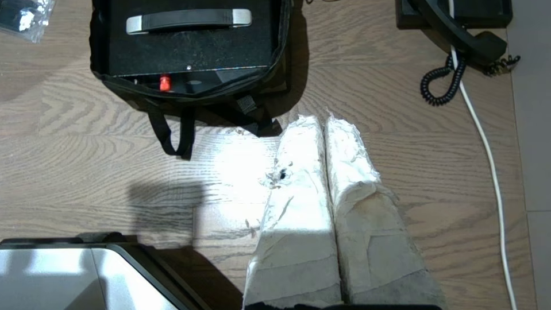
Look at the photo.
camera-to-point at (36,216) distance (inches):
28.1
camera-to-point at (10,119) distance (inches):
29.6
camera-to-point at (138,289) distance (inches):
16.8
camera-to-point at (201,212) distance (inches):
27.4
